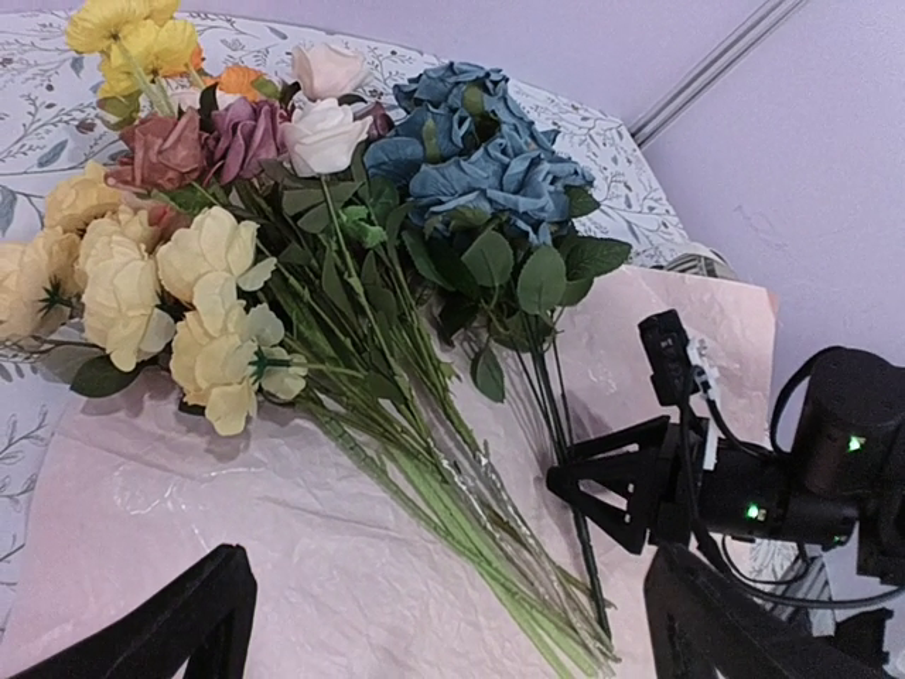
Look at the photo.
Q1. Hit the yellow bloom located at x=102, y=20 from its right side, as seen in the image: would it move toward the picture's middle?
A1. no

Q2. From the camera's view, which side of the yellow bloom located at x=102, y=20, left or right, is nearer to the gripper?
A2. right

